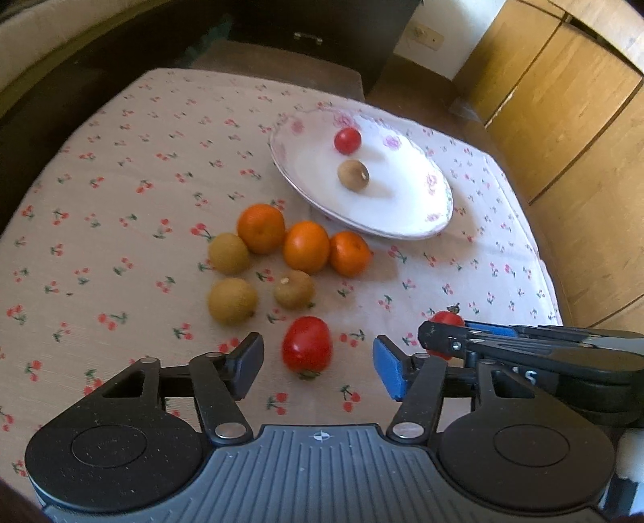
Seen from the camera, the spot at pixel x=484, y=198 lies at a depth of 14.0 inches.
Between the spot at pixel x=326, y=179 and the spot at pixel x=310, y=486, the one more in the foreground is the spot at pixel x=310, y=486.
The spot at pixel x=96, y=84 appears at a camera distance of 9.3 inches.
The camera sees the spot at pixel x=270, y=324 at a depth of 7.4 inches.
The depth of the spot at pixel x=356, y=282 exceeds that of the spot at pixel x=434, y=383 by 5.7 inches.
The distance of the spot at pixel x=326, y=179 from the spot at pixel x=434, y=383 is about 8.7 inches.
